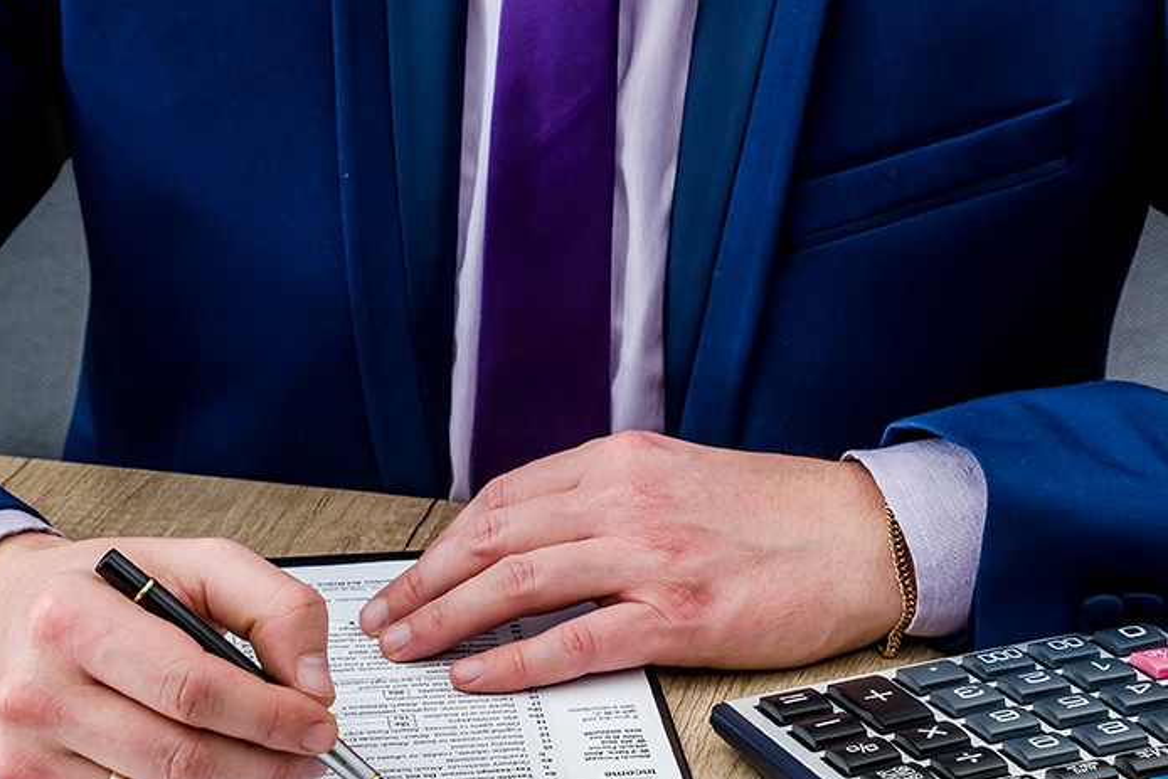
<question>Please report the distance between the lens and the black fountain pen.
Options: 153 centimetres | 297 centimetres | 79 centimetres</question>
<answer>79 centimetres</answer>
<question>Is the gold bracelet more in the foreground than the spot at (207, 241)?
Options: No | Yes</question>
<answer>Yes</answer>
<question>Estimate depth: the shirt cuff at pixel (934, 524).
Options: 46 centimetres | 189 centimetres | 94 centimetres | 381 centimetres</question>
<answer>94 centimetres</answer>
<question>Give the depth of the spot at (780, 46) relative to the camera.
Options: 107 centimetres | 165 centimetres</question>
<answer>107 centimetres</answer>
